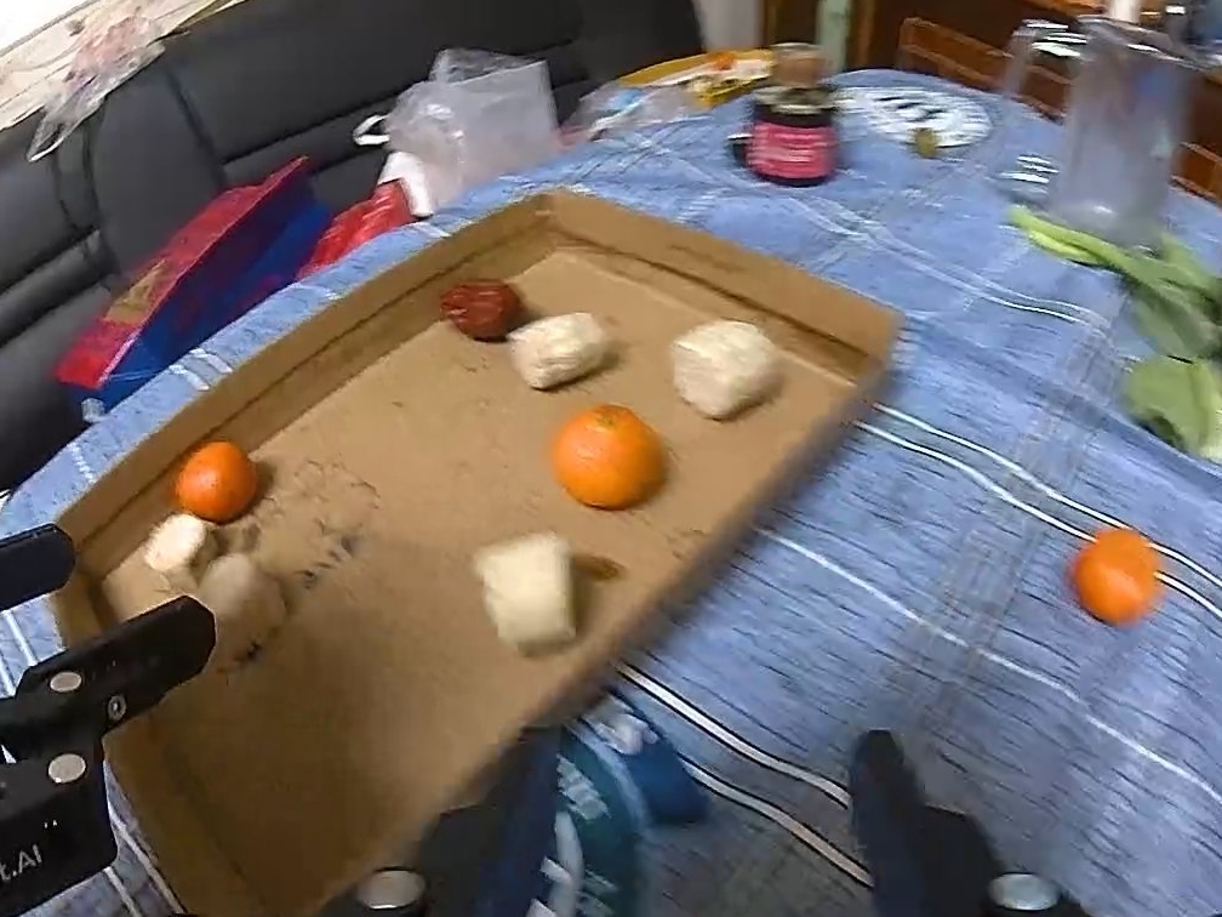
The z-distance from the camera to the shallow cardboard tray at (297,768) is 195 millimetres.
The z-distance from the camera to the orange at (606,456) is 240 millimetres.
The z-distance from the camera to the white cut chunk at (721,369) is 266 millimetres.
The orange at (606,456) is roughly 37 millimetres across.
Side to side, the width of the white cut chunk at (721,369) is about 41 millimetres.
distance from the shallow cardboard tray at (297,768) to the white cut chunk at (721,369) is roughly 198 millimetres
